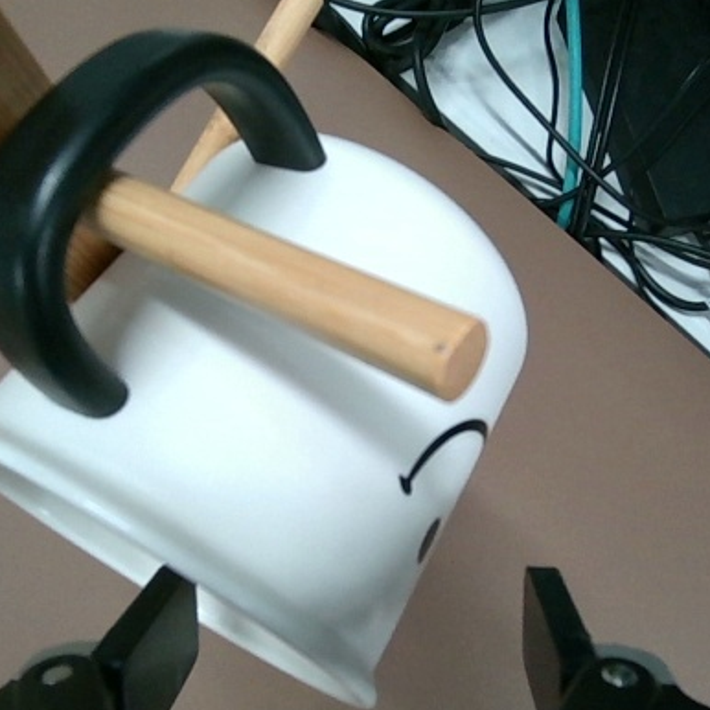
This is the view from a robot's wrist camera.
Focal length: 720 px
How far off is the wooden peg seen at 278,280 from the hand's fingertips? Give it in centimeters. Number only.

11

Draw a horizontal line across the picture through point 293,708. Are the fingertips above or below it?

above

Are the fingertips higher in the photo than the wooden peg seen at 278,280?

no

